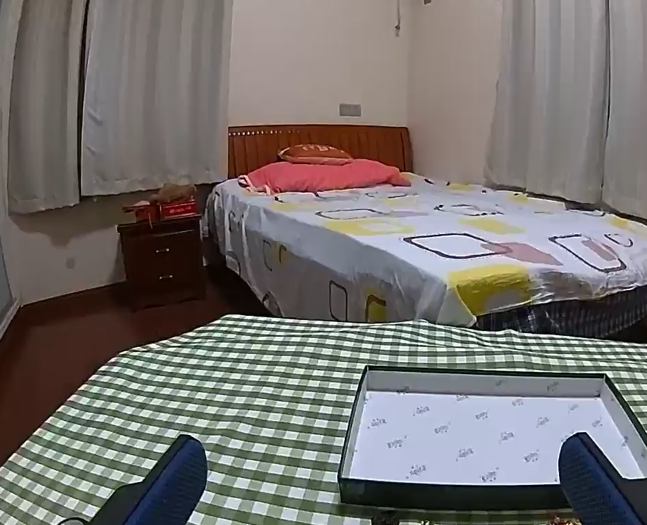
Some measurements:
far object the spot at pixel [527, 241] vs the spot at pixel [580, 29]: spot at pixel [580, 29]
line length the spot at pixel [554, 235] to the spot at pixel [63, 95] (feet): 8.2
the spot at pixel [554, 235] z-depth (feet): 4.0
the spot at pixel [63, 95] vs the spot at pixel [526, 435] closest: spot at pixel [526, 435]
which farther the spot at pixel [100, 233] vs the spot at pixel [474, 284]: spot at pixel [100, 233]
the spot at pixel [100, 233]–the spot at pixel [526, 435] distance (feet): 8.3
